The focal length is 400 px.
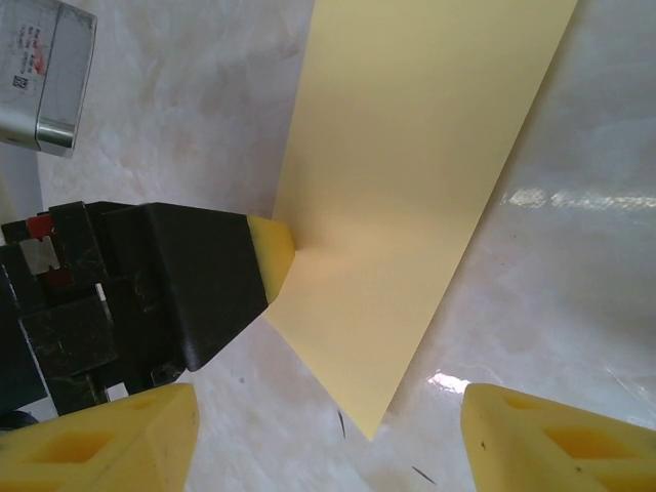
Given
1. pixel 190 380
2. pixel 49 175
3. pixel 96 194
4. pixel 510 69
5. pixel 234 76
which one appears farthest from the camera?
pixel 49 175

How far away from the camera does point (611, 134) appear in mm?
101

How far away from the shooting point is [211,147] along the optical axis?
22.1cm

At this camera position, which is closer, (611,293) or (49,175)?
(611,293)

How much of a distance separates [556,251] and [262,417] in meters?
0.17

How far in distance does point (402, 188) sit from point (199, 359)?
8.9 cm

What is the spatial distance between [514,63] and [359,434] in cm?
14.9

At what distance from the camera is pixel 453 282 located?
13.5 centimetres

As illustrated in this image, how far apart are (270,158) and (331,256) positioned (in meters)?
0.06

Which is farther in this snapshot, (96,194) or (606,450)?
(96,194)

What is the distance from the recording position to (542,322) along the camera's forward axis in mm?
117

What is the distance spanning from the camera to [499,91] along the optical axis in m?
0.12

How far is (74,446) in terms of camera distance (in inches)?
2.78

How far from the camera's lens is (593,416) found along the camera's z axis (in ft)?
0.23

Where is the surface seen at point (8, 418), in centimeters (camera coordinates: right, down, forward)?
(-9.0, 4.8, 11.3)

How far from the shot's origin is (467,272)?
13.1 centimetres

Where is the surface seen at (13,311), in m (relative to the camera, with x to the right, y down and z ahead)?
(-0.079, 0.015, 0.099)

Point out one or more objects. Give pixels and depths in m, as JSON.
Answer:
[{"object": "paper", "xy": [401, 236], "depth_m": 0.146}, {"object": "silver box", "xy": [46, 72], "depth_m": 0.110}]
